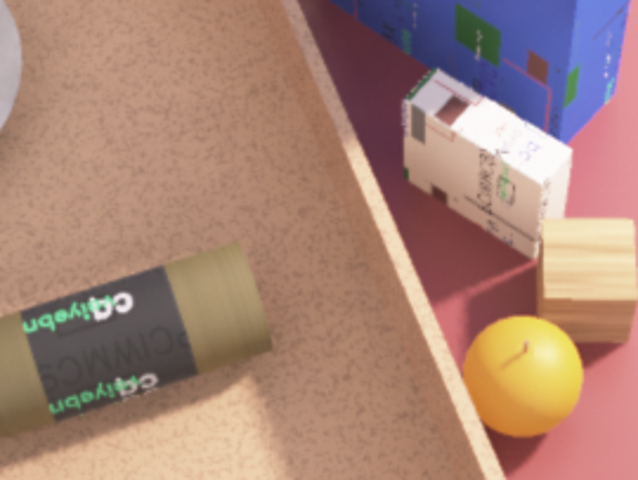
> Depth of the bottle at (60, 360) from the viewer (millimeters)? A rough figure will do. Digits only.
867
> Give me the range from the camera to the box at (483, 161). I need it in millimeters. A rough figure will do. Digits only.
907
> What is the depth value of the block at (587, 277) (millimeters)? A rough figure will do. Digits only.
889
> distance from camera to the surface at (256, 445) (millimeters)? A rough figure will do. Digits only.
900
